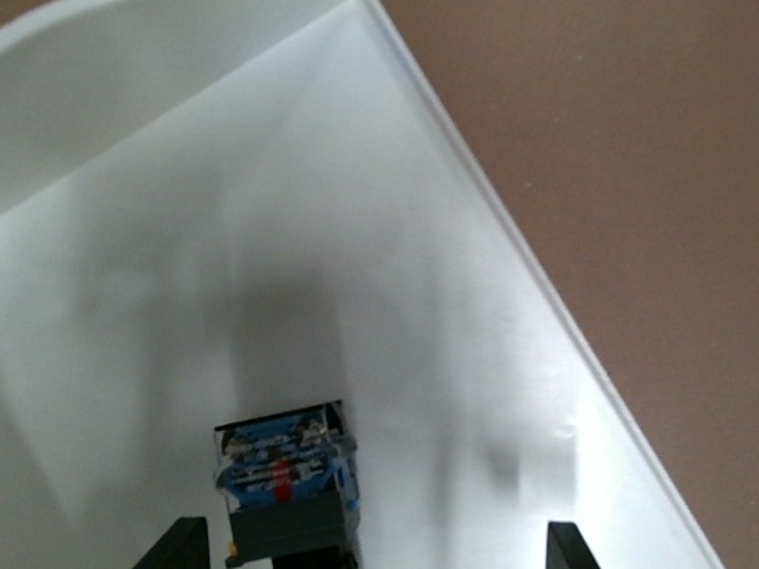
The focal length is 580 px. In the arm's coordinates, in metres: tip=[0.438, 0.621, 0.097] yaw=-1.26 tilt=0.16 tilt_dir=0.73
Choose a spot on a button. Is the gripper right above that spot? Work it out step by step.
Button: at (294, 540)
Where the gripper would land: (392, 509)
Error right in the picture: about -0.024 m
Error up in the picture: about -0.001 m
Picture right, in the arm's axes = (cos(yaw), sin(yaw)) = (cos(-1.26), sin(-1.26)) = (0.306, -0.952)
Picture up, in the arm's axes = (-sin(yaw), cos(yaw)) = (0.952, 0.306)
Move = error right * picture right + error up * picture up = -0.024 * (0.306, -0.952) + (-0.001) * (0.952, 0.306) = (-0.008, 0.023) m
New position = tip + move = (0.438, 0.621) + (-0.008, 0.023) = (0.430, 0.644) m
Distance to move = sqrt((-0.008)^2 + 0.023^2) = 0.024 m
Lined up (within 0.02 m)? 0.024 >= 0.02, so no
